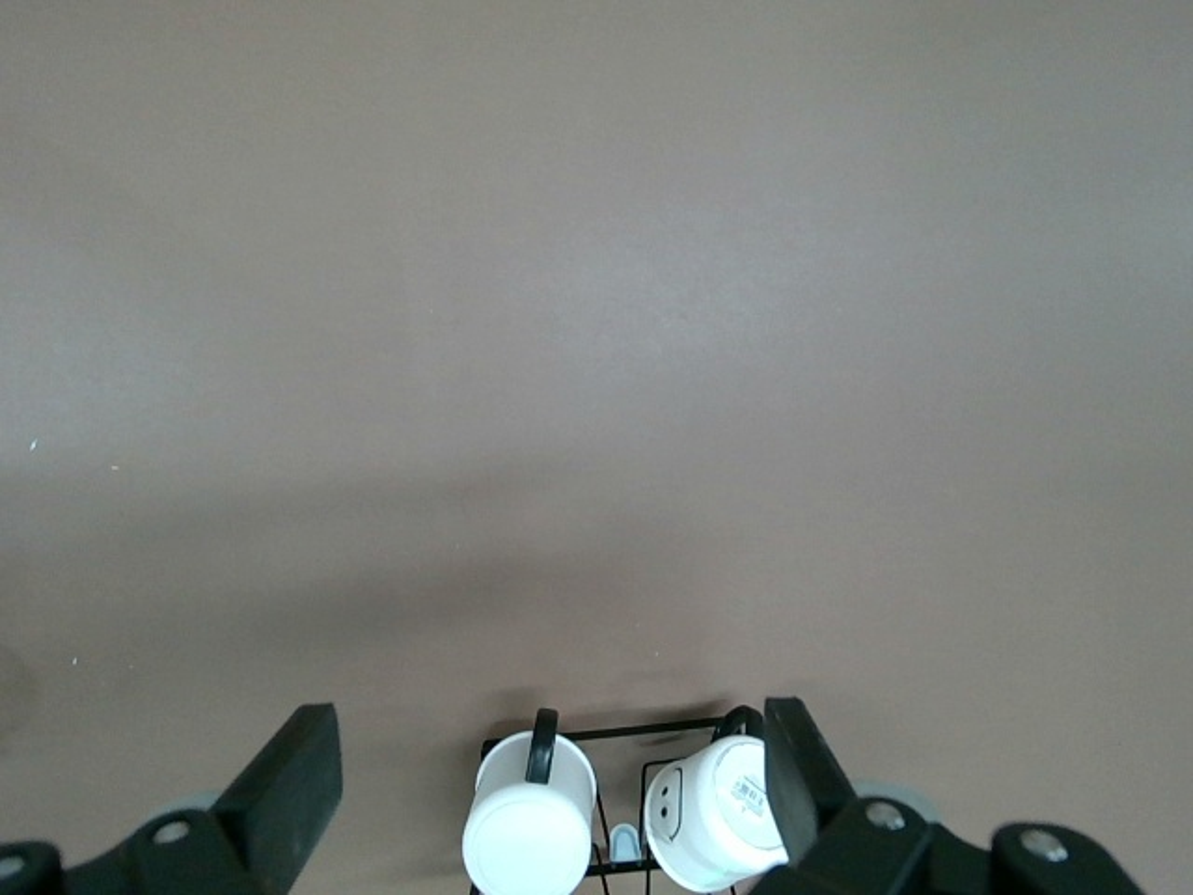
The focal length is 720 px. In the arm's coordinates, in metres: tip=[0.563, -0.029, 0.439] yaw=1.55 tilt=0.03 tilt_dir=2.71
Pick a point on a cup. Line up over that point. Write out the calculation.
Cup: at (528, 830)
Where the gripper would land: (577, 473)
Offset right in the image ≈ -0.034 m
Offset up in the image ≈ -0.222 m
Image right, in the arm's axes = (cos(yaw), sin(yaw)) = (cos(1.55), sin(1.55)) = (0.021, 1.000)
Image up, in the arm's axes = (-sin(yaw), cos(yaw)) = (-1.000, 0.021)
Move = offset right · image right + offset up · image up = -0.034 · (0.021, 1.000) + (-0.222) · (-1.000, 0.021) = (0.221, -0.039) m
Target = tip + move = (0.563, -0.029) + (0.221, -0.039) = (0.784, -0.068) m
Length of the move = √(0.221² + (-0.039)²) = 0.224 m
Lined up already (within 0.02 m)? 0.224 ≥ 0.02, so no
